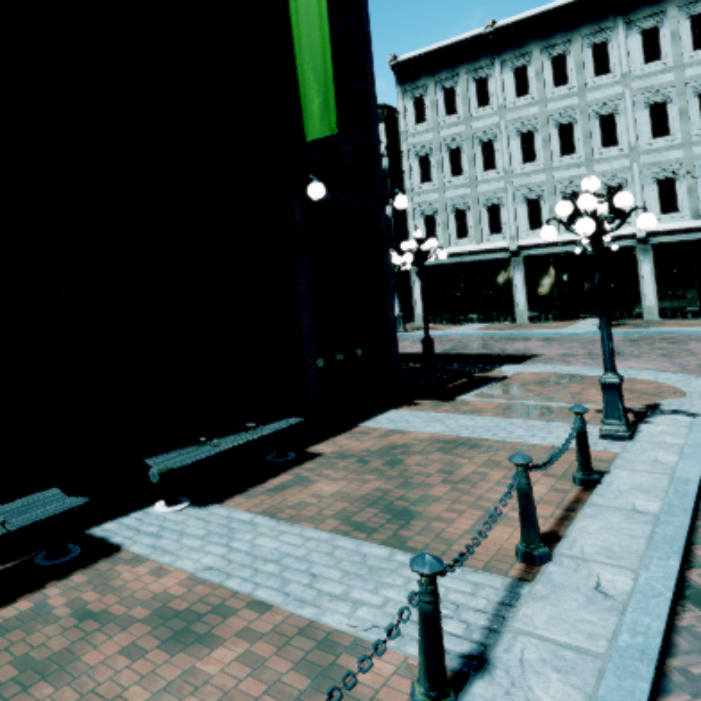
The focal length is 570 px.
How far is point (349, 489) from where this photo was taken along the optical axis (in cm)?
732

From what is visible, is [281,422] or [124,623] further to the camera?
[281,422]

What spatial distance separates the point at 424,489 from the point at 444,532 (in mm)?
1159

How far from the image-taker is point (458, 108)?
26671 mm

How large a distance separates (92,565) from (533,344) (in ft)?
56.8

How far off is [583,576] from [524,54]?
25.4 meters

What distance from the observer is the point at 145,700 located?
3.87m

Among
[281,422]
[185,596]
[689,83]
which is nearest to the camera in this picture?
[185,596]

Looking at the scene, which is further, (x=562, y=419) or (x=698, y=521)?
(x=562, y=419)

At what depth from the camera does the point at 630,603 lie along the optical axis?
4.67m

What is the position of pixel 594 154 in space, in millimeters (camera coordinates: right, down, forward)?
(10128, -8344, 24047)

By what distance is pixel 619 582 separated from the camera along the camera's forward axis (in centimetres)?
498

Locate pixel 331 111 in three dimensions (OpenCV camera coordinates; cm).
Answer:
(-32, -401, 906)

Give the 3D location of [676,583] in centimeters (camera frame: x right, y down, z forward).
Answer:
(246, 171, 499)

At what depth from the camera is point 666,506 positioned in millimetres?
6302

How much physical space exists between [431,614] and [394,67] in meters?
28.7

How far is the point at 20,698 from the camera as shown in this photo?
390cm

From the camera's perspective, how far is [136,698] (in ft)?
12.7

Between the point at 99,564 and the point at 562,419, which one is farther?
the point at 562,419

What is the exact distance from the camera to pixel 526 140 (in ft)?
83.2

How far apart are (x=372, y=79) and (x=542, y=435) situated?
804 cm

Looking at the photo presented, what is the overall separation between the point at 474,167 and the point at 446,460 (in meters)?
21.5

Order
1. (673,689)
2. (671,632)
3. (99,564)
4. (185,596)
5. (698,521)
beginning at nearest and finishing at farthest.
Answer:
(673,689) → (671,632) → (185,596) → (99,564) → (698,521)
